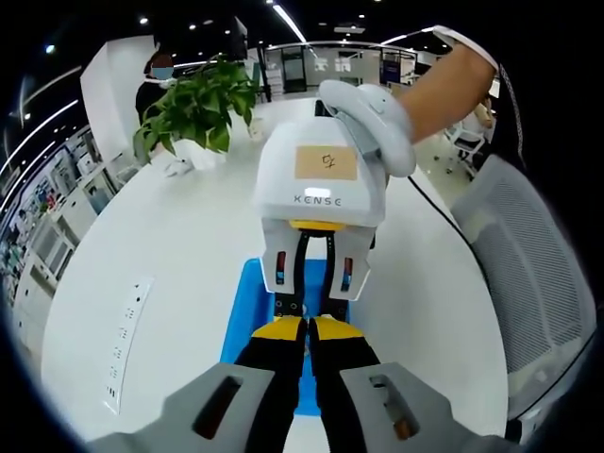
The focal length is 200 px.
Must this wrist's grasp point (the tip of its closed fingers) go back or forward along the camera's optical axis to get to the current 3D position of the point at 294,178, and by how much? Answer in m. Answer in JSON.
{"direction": "back", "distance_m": 0.034}

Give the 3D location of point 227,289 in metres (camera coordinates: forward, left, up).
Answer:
(0.265, 0.113, -0.089)

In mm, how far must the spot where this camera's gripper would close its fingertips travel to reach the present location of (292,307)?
43

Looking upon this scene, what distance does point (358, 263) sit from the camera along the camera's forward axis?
5.82 inches

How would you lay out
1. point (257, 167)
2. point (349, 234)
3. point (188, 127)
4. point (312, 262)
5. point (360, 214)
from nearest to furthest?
1. point (360, 214)
2. point (349, 234)
3. point (312, 262)
4. point (188, 127)
5. point (257, 167)

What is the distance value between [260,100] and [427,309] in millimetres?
1972

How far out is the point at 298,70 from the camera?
175.91 inches

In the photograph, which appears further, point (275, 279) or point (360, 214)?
point (275, 279)

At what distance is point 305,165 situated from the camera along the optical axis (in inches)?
3.21

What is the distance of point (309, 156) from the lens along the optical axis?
0.082 meters

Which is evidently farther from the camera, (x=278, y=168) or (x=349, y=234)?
(x=349, y=234)

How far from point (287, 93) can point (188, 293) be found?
640.8cm

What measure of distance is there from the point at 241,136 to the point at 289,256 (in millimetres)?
785

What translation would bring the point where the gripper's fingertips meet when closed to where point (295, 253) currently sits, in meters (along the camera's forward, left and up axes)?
(0.038, 0.011, 0.039)

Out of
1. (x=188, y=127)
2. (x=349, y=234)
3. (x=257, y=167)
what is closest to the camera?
(x=349, y=234)

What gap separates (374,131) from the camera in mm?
82

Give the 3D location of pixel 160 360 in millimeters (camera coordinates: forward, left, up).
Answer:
(176, 203, -186)

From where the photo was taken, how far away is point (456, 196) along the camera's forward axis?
4.917ft

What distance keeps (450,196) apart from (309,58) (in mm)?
5365

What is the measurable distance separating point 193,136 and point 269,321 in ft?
1.409

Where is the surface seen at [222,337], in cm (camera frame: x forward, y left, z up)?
(21.3, 10.7, -14.0)

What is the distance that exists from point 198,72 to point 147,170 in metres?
0.571

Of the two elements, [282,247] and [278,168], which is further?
[282,247]

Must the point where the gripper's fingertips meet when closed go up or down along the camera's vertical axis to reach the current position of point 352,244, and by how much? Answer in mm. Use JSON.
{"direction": "up", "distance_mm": 46}

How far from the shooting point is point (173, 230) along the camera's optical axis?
368 millimetres

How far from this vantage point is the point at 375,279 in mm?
258

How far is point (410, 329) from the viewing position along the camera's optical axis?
0.199m
